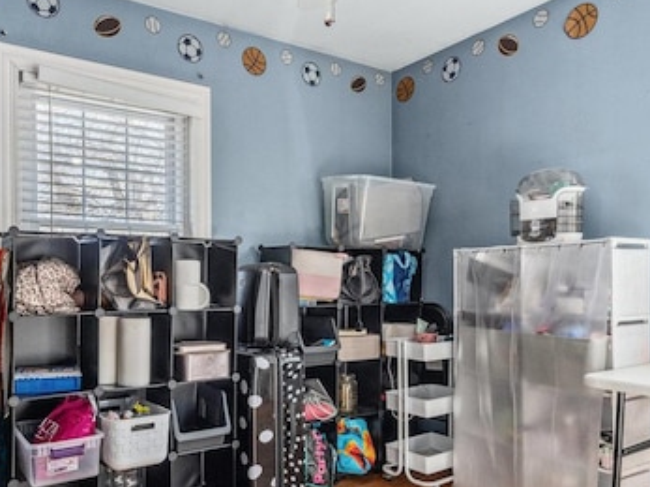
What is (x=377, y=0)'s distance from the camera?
3150 mm

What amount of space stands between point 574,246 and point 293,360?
4.50ft

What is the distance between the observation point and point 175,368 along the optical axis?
2.69m

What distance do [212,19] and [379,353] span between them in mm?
2090

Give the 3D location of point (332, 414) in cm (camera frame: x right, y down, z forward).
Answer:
(3, 92, 312)

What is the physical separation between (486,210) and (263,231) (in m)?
1.28

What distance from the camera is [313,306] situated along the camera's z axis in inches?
133

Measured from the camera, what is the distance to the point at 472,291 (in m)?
3.11

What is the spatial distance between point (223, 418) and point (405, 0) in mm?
2286

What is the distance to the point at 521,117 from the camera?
11.0 ft

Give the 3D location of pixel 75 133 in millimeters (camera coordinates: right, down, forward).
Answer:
(-1214, -527, 2849)

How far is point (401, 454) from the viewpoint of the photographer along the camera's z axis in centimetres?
324

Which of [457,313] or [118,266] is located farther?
[457,313]

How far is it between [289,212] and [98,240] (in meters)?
1.34

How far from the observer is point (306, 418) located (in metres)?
3.00

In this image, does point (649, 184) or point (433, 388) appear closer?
point (649, 184)

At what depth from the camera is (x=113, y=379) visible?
2.50 m

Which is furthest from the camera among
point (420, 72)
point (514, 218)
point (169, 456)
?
point (420, 72)

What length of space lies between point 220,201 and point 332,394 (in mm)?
1281

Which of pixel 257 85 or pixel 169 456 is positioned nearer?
pixel 169 456

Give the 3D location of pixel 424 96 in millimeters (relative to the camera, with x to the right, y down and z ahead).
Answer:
(616, -921, 3932)

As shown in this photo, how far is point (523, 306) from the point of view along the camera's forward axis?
9.32ft

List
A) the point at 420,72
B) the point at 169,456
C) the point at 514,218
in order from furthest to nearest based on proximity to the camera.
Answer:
the point at 420,72 → the point at 514,218 → the point at 169,456
